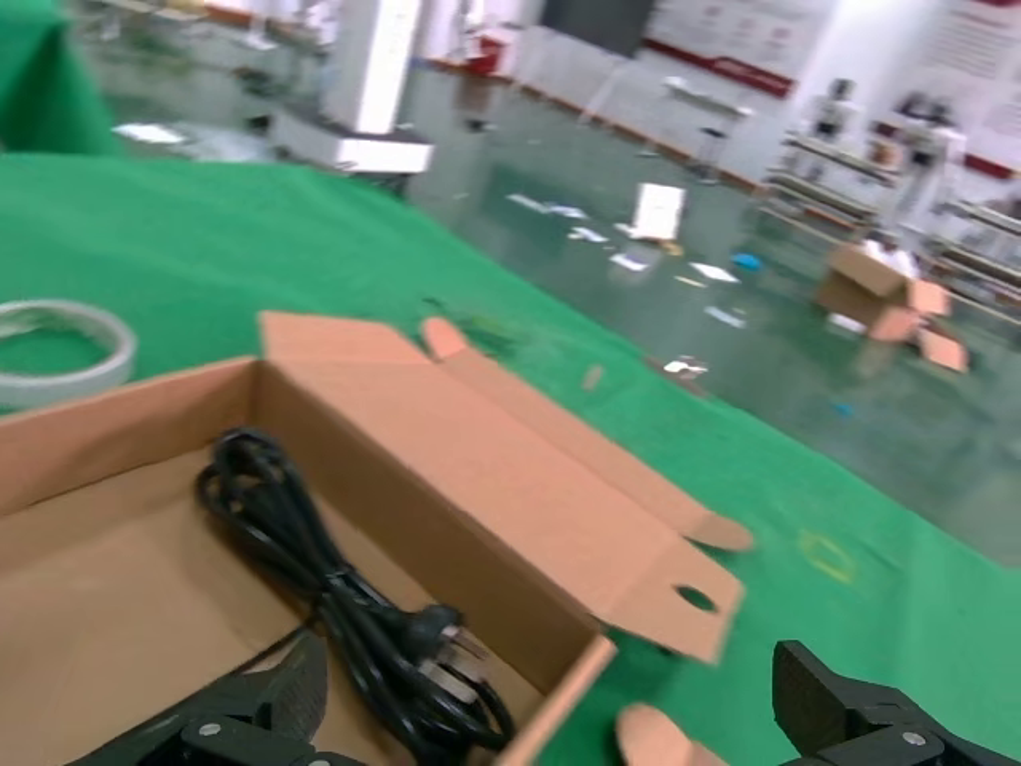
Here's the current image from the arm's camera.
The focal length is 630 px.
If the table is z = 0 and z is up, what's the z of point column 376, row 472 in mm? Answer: 34
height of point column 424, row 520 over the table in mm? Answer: 30
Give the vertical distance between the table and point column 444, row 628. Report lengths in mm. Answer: 41
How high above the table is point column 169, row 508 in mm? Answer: 0
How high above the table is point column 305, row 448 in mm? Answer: 16
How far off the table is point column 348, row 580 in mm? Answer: 28
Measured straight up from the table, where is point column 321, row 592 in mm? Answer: 22
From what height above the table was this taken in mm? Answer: 250
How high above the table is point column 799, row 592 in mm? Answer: 0
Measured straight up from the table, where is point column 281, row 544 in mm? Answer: 19
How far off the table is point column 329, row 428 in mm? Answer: 37
